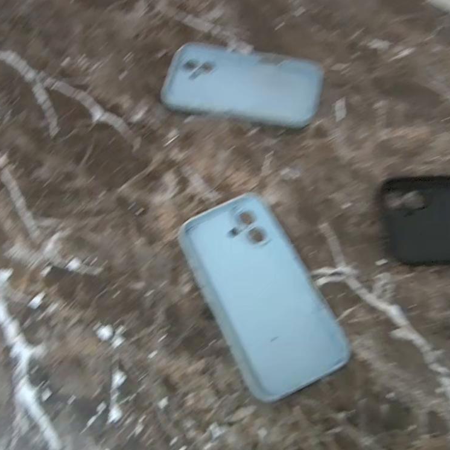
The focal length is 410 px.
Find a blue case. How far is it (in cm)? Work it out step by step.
Position in the image: (269, 307)
Endpoints: (218, 206), (307, 384)
Size in the image = sqrt((307 - 218)^2 + (384 - 206)^2) = 199 px
True size ≈ 15.1 cm
Depth = focal length * true size / size in the image = 410 * 15.1 / 199 = 31.1 cm
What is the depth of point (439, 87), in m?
0.394
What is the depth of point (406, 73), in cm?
40.5
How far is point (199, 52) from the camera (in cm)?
43.1
